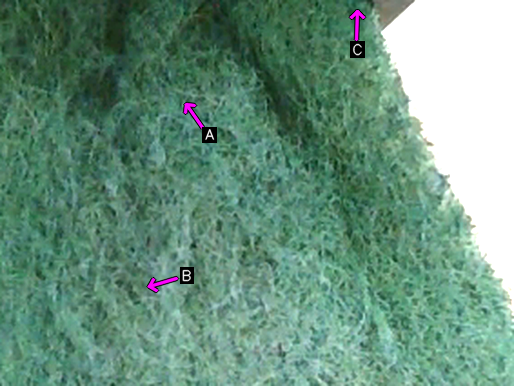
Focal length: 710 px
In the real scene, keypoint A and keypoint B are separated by 2.0 cm, point to point.
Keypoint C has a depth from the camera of 8.0 cm.
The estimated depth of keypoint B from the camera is 7.3 cm.
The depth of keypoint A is 7.8 cm.
